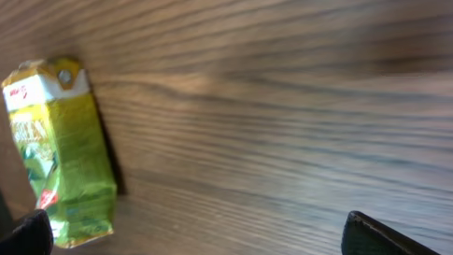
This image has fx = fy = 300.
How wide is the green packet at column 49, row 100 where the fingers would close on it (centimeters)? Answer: Something like 5.6 centimeters.
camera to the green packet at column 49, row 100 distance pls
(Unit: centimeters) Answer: Somewhere near 19.0 centimeters.
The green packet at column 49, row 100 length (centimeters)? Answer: I'd guess 12.7 centimeters.
